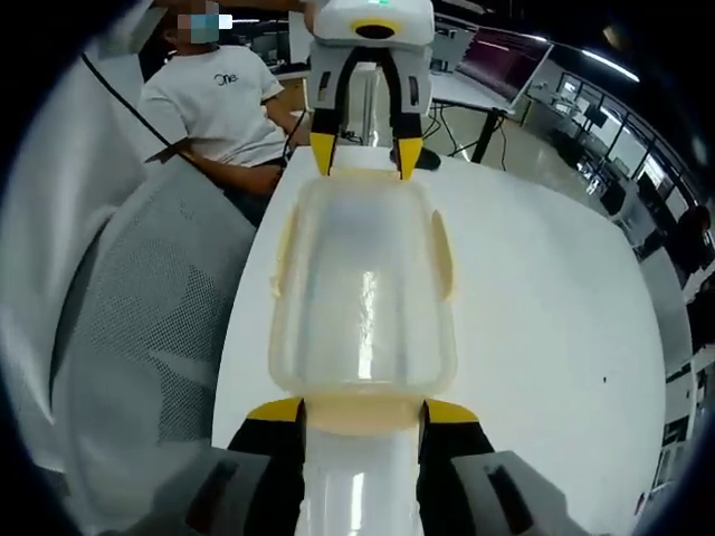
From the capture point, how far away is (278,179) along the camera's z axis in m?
0.58

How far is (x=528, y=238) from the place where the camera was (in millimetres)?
343

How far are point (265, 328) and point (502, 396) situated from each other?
28.9cm

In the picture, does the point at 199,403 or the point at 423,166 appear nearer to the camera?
the point at 199,403

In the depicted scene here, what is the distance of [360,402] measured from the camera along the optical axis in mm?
111

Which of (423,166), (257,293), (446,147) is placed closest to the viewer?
(257,293)

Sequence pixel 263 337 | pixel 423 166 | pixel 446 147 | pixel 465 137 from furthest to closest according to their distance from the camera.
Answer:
1. pixel 465 137
2. pixel 446 147
3. pixel 423 166
4. pixel 263 337

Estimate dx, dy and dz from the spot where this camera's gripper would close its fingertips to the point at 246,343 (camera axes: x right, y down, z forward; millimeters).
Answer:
(-139, 11, 112)

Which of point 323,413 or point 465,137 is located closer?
point 323,413

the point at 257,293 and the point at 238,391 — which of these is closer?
the point at 238,391

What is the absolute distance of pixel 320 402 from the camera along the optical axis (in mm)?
109

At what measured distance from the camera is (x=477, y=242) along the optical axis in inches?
12.86

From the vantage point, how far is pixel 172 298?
20.8cm

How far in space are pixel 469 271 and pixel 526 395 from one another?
187mm

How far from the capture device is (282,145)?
2.121 ft

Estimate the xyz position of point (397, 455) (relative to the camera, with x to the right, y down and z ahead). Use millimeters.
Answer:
(38, 171, 190)

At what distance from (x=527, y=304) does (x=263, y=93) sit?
2.904 ft

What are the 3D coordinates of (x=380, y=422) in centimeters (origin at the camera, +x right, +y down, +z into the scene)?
(1.1, 7.3, 10.9)

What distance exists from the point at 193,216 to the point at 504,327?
43.3cm

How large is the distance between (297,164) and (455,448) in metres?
0.48

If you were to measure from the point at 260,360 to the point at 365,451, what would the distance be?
0.15 meters

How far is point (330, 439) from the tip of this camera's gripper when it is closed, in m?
0.13

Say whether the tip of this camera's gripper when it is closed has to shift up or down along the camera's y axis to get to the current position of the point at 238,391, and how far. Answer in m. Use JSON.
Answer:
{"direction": "down", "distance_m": 0.060}

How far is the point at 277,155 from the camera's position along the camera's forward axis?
0.63 m

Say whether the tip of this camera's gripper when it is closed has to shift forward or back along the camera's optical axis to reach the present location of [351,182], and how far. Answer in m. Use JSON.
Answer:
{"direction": "forward", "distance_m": 0.068}

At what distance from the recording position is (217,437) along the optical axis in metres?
0.18

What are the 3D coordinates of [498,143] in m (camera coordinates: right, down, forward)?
(1.655, -1.682, 2.049)
